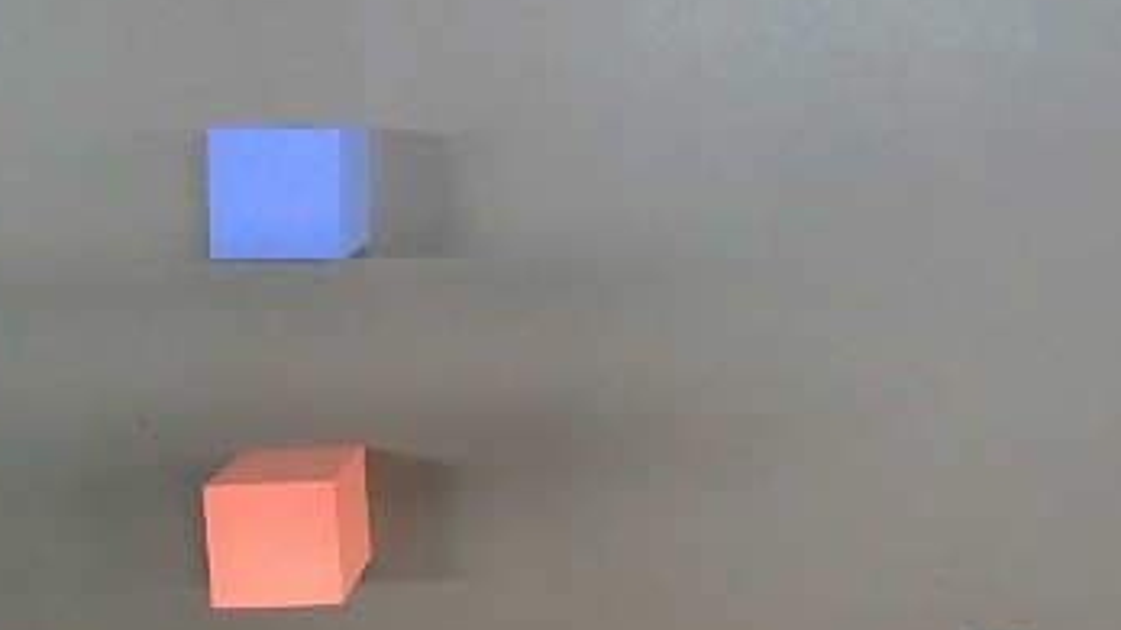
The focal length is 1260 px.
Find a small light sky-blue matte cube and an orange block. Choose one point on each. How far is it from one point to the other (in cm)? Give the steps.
Small light sky-blue matte cube: pixel (282, 182), depth ≈ 56.0 cm
Orange block: pixel (282, 512), depth ≈ 58.1 cm
Difference across the image ≈ 15.3 cm
Depth difference = 58.1 - 56.0 = 2.1 cm
Total distance = √(difference across the image² + depth difference²) = √(15.3² + 2.1²) = 15.4 cm
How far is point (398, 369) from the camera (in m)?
0.637
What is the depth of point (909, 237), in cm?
63.3
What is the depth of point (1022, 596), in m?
0.655
